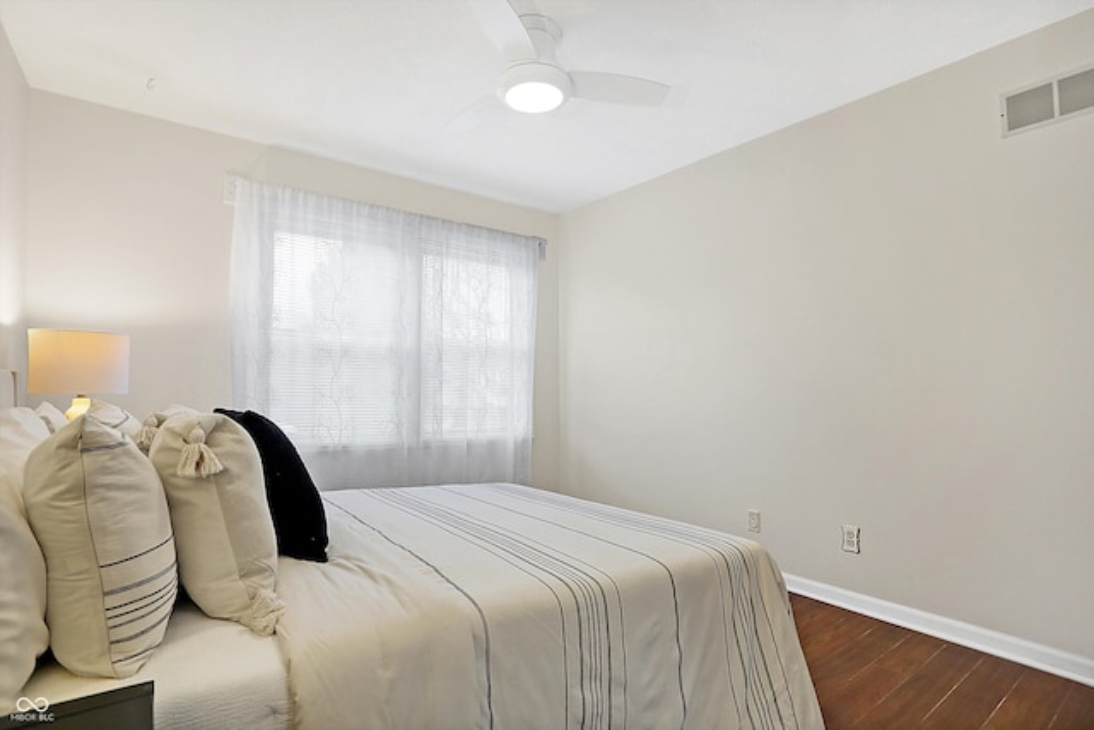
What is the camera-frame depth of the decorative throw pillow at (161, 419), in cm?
153.1
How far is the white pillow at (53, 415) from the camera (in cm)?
183.2
